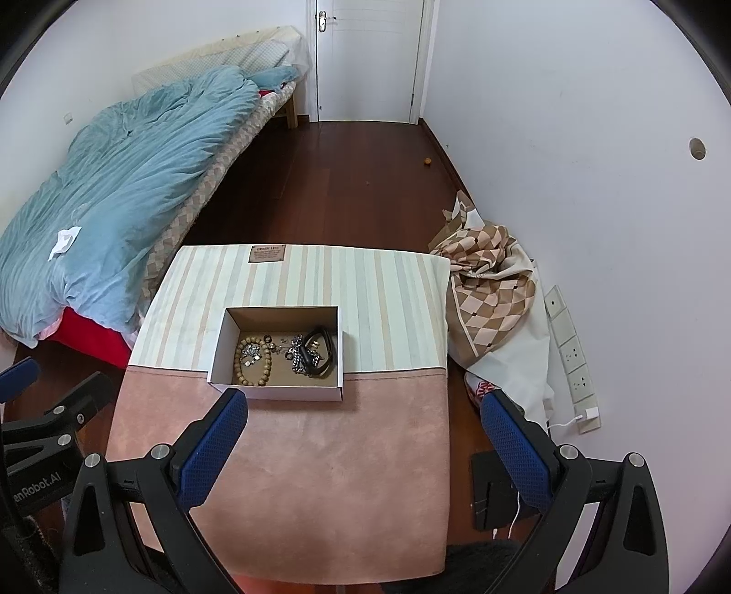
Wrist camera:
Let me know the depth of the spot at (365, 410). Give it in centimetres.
39 cm.

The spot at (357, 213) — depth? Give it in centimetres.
131 cm.

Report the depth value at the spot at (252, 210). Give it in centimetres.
130 cm.

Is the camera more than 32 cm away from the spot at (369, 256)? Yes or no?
Yes.

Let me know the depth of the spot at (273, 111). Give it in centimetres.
122 cm.

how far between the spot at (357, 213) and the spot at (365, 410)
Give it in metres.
1.11 m.

